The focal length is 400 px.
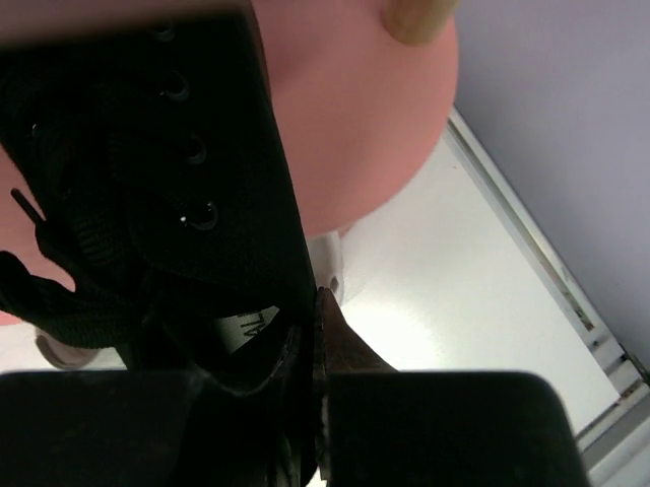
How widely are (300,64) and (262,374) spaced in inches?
5.88

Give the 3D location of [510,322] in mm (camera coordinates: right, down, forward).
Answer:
(175, 72, 381)

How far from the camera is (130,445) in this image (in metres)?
0.030

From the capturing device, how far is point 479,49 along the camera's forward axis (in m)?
0.365

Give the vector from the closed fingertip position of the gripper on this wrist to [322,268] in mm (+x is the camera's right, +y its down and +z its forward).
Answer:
(2, -5, 110)

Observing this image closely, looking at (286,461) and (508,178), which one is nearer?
(286,461)

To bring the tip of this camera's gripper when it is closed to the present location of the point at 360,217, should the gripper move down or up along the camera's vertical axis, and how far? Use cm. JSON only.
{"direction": "up", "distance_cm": 3.2}

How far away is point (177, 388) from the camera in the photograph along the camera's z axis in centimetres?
3.3

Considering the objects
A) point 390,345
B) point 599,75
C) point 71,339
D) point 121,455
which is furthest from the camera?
point 390,345

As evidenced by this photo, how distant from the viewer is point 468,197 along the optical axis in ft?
1.270

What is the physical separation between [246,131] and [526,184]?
0.383 m

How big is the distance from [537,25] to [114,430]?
1.231 ft

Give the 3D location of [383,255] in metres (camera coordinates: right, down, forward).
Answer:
(0.052, 0.008, 0.372)

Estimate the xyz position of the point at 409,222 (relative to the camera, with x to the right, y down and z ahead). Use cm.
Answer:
(7.8, -2.2, 37.8)

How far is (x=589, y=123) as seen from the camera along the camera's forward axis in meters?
0.316

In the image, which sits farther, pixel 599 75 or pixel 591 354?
pixel 591 354

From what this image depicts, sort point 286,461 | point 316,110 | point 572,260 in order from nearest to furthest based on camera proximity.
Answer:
point 286,461
point 316,110
point 572,260

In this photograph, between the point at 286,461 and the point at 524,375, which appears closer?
the point at 524,375

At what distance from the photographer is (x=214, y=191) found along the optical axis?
10.5 cm

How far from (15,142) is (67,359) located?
0.610ft

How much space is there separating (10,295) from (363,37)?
16.7cm

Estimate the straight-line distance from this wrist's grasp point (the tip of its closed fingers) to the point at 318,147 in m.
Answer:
0.069

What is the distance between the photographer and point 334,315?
113mm

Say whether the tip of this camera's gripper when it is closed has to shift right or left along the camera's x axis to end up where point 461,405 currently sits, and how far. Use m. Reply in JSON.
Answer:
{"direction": "right", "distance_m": 0.016}

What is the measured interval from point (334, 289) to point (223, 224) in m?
0.159

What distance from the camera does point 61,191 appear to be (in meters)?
0.094

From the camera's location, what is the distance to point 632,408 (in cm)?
39.9
